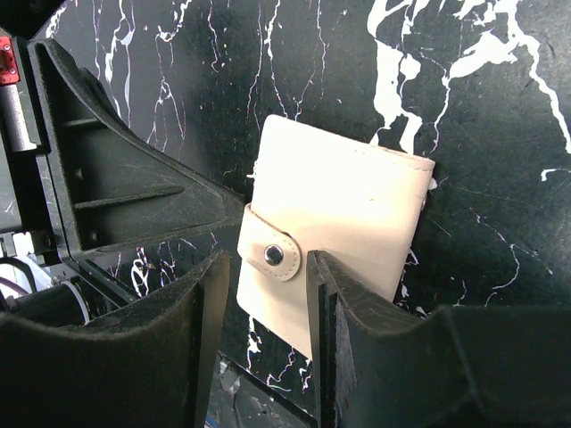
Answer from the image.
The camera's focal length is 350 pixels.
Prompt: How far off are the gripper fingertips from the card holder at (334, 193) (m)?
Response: Around 0.039 meters to the card holder.

